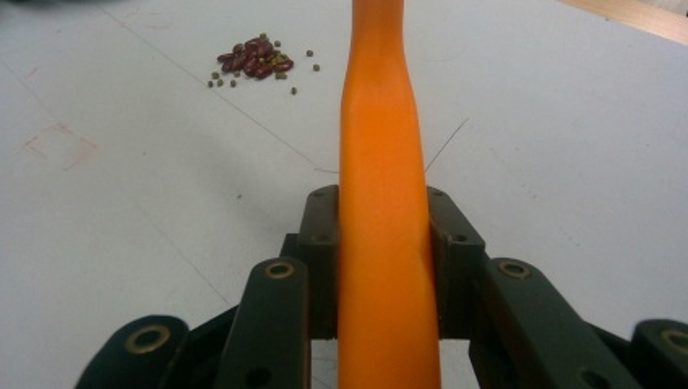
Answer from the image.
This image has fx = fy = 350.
3D dist the point at (578, 193) to the point at (141, 73): 320mm
the point at (18, 239) or the point at (141, 73) in front: the point at (18, 239)
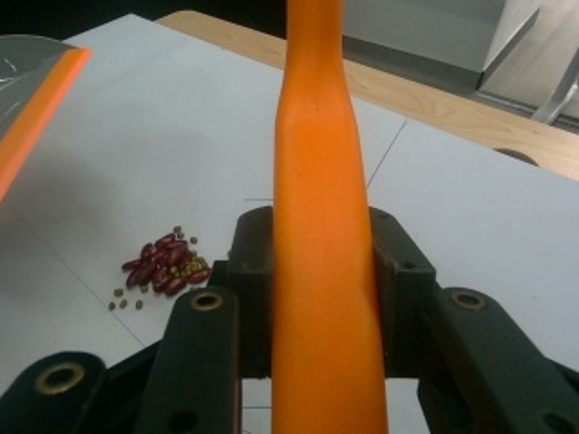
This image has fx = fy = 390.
3D dist the point at (427, 98) to the point at (446, 161): 138mm
the point at (569, 306) or the point at (341, 326) in front: the point at (341, 326)
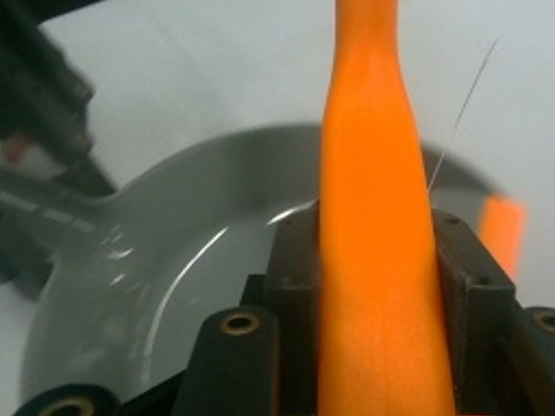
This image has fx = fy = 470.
3D dist the point at (492, 288) to the point at (536, 201): 149mm
the point at (492, 288) or the point at (83, 46) in front: the point at (492, 288)
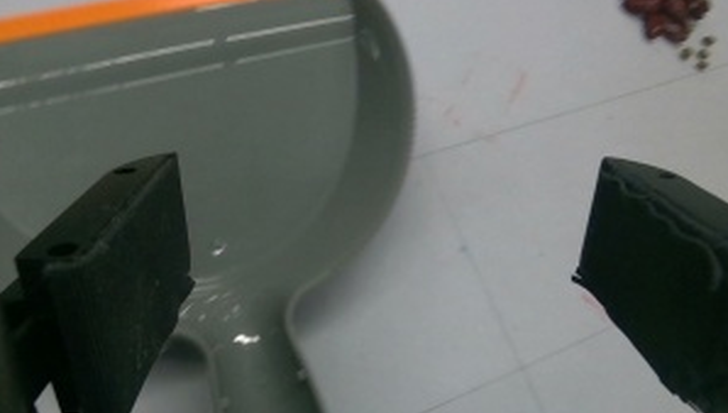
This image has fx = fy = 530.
3D dist the point at (416, 84) to the point at (81, 248): 184mm
the point at (81, 248) or the point at (130, 123) in front: the point at (81, 248)
